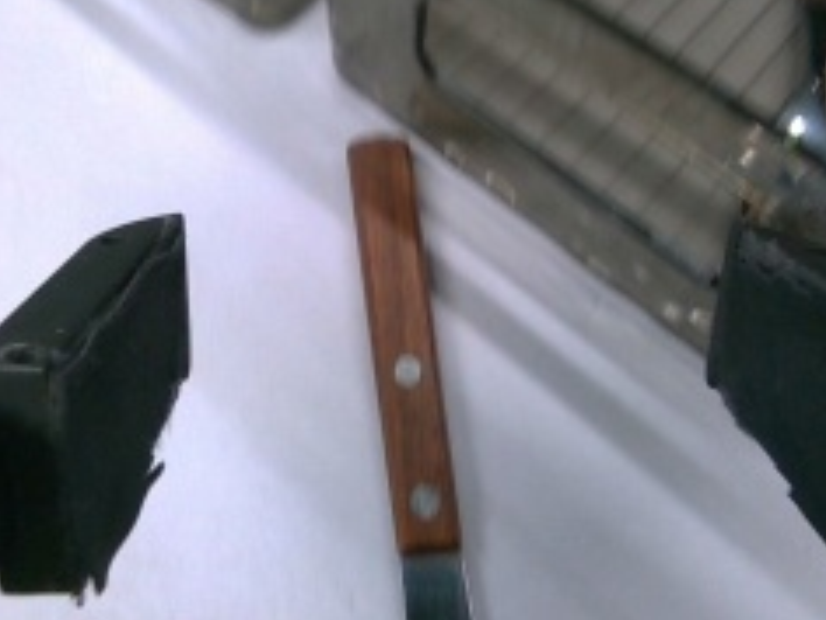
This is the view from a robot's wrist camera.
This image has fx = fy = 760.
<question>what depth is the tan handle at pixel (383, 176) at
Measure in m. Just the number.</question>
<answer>0.186</answer>
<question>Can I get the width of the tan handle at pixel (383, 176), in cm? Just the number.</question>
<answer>1.3</answer>
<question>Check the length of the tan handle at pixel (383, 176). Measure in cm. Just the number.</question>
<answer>9.4</answer>
